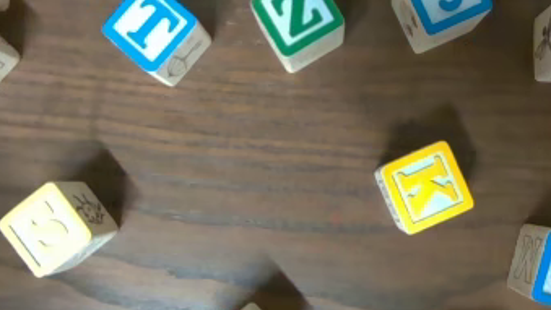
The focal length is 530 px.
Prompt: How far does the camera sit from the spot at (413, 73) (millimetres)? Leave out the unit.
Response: 245

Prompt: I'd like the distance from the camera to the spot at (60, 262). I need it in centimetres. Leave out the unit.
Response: 22.4

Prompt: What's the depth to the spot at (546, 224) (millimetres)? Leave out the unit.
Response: 234

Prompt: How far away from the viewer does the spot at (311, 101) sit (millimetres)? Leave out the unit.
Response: 249

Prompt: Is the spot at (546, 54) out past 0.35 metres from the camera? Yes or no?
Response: No

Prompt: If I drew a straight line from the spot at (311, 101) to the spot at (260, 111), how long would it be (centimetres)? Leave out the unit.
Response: 2.4

